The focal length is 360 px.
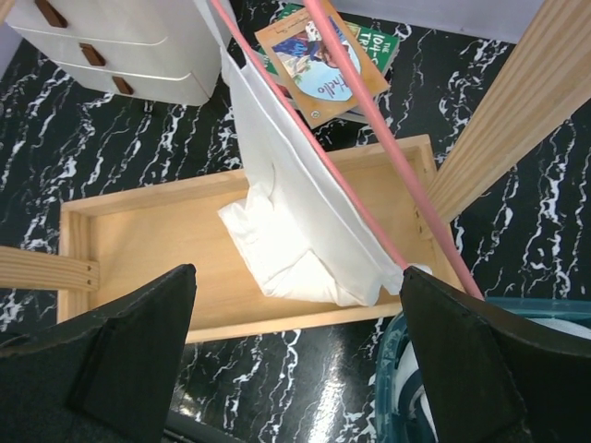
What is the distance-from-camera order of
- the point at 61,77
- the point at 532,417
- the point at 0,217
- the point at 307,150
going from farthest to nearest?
1. the point at 61,77
2. the point at 0,217
3. the point at 307,150
4. the point at 532,417

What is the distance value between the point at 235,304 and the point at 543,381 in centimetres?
50.3

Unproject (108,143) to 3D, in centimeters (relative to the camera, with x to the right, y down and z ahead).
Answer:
(-33.9, -14.6, 63.9)

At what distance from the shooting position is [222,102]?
624 millimetres

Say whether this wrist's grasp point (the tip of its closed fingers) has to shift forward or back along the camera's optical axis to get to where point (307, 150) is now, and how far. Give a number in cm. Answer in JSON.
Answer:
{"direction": "forward", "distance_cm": 11.7}

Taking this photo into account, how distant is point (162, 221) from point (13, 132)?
372 mm

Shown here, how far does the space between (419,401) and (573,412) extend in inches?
17.44

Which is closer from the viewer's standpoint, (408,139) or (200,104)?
(408,139)

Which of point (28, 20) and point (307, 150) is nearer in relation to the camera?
point (307, 150)

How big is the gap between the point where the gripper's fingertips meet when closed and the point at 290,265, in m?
0.381

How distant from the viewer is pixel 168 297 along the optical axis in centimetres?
11.9

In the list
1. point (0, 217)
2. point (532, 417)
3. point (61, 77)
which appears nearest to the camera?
point (532, 417)

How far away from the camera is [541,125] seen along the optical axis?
0.188m

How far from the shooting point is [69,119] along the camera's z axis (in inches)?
26.09

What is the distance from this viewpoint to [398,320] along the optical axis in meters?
0.434

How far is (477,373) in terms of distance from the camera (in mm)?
83

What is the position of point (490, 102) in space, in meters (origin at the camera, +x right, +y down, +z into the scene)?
(0.124, -0.079, 0.231)

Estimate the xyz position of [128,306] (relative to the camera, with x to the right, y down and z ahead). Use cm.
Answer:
(-4.6, 2.2, 9.7)

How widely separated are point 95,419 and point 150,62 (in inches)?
21.88

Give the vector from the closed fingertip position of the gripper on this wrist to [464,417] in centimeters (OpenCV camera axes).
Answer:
(4.4, 2.9, -5.9)

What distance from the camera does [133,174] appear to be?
0.618m

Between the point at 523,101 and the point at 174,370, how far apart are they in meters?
0.213

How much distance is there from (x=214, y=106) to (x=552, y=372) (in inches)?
25.16

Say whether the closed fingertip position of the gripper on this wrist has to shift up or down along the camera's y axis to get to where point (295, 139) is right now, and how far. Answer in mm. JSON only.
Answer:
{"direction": "up", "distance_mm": 83}

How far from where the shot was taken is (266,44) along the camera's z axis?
0.568m

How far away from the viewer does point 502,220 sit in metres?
0.517

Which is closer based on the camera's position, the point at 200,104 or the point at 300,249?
the point at 300,249
